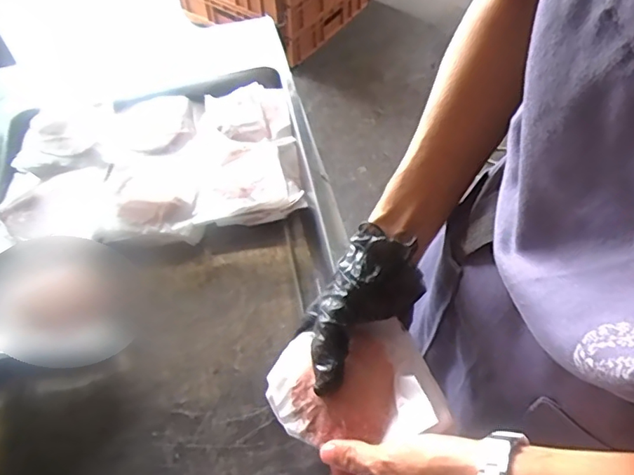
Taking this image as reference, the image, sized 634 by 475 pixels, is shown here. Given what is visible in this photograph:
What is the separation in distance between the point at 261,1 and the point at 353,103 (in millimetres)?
439

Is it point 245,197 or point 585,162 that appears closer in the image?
point 585,162

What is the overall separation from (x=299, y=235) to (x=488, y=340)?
313 mm

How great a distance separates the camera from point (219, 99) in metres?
0.702

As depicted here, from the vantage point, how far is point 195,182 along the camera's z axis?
2.058 ft

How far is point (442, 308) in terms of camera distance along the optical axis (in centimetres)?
40.9

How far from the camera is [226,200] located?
604 mm

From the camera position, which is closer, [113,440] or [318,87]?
[113,440]

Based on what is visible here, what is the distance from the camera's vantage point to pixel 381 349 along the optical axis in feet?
1.244

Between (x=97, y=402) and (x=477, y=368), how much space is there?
1.228 ft

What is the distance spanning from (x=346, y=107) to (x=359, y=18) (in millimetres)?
471

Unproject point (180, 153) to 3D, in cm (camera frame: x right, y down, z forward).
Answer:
(-17.1, -10.6, 65.7)

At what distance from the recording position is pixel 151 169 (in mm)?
647

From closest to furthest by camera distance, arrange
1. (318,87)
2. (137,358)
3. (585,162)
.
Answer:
(585,162) < (137,358) < (318,87)

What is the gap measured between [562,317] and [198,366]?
1.308 feet

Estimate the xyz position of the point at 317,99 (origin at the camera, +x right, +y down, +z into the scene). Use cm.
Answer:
(0.1, -48.0, 181.3)

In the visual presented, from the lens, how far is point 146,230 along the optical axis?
59.8 centimetres

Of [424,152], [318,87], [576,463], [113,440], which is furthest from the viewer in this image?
[318,87]

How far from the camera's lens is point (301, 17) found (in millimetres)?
1720

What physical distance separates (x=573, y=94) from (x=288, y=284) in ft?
1.330

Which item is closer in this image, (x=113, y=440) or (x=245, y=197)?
(x=113, y=440)

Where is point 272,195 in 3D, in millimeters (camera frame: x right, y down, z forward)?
(-51, -49, 598)

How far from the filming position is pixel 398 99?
1666 millimetres
